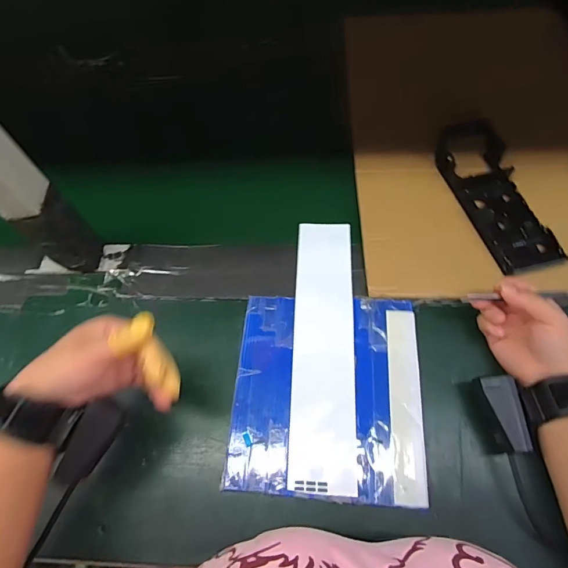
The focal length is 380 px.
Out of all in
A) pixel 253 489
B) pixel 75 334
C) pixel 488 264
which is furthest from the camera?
pixel 488 264

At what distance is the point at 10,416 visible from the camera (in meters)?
0.283

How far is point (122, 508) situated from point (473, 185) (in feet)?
1.824

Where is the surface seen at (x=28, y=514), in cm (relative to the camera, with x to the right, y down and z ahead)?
(-19.7, 17.8, 29.1)

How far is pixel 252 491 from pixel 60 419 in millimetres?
182

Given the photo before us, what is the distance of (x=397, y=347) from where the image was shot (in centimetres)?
41.5

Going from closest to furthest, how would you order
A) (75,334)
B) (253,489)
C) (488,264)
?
1. (75,334)
2. (253,489)
3. (488,264)

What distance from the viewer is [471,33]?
0.612 m

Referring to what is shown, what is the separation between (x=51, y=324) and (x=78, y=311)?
0.111 ft

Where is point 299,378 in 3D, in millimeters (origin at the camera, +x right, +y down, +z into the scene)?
(16, 101, 402)

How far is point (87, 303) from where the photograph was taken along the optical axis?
0.469 meters

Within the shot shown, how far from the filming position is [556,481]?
340 mm

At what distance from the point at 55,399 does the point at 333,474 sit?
25.3 centimetres

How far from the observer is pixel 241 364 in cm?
41.5

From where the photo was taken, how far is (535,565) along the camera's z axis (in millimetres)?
329

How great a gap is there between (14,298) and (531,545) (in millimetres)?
620

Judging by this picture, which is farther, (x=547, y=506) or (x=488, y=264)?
(x=488, y=264)

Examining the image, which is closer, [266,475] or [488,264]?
[266,475]

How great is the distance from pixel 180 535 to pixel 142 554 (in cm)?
3.6

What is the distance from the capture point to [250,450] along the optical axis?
37.6 cm

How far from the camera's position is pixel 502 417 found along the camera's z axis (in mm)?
348

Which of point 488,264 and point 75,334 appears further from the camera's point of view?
point 488,264

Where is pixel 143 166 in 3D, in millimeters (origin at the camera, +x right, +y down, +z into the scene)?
(-237, -198, 638)
